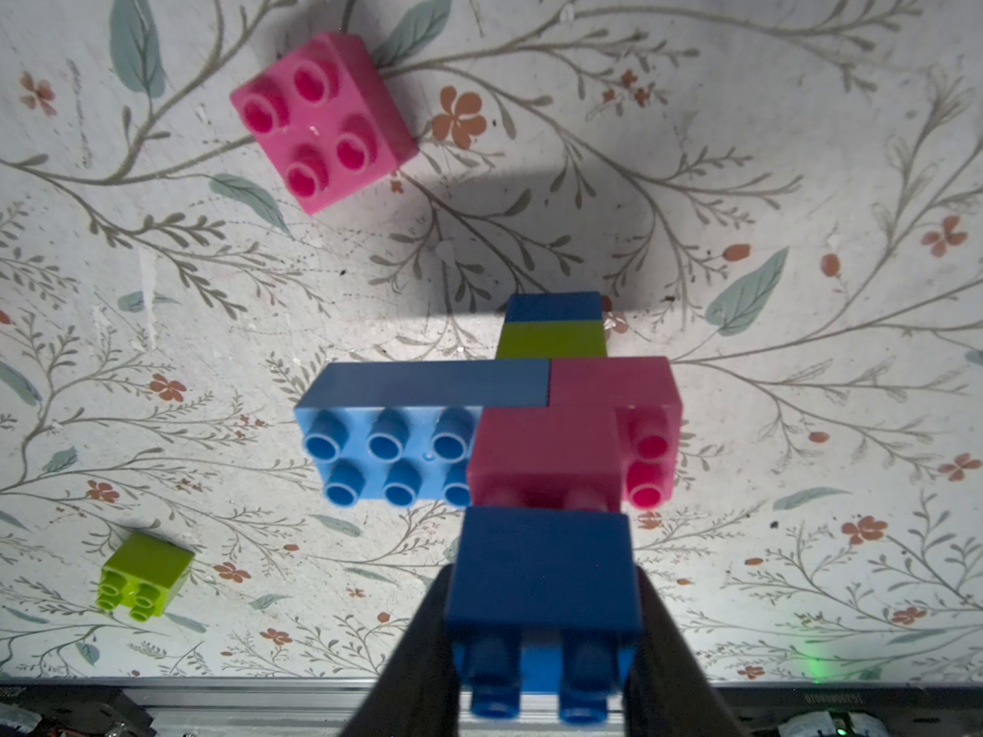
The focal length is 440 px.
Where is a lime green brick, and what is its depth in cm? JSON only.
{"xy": [148, 565], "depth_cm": 22.3}
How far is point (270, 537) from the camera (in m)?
0.228
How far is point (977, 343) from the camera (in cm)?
15.4
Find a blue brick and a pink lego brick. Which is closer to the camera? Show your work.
Blue brick: pixel (542, 611), depth: about 7.0 cm
Pink lego brick: pixel (317, 109), depth: about 11.0 cm
Comparison: 7.0 < 11.0
Closer: blue brick
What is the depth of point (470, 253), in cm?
14.7
